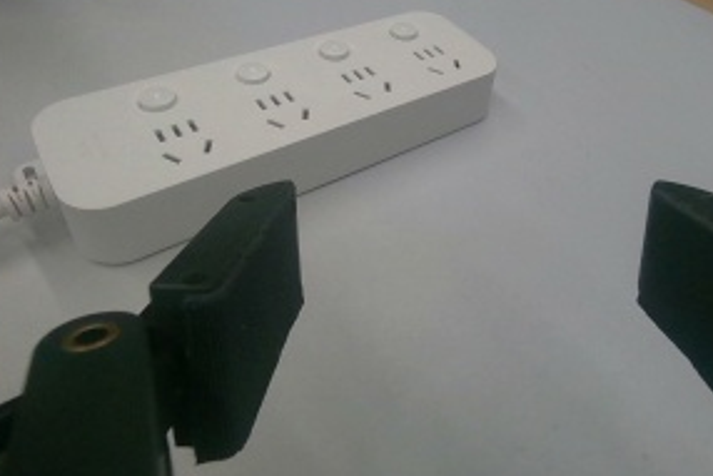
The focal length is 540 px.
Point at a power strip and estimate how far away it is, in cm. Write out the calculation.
Location: (270, 118)
Opposite edges: (55, 194), (492, 56)
Span in pixels = √((492 - 55)² + (194 - 56)²) = 458 px
Real span ≈ 20.0 cm
Depth = focal length · real span / span in pixels = 540 · 20.0 / 458 = 23.6 cm
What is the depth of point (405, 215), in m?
0.24
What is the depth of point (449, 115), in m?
0.27
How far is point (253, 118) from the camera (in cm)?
22.2
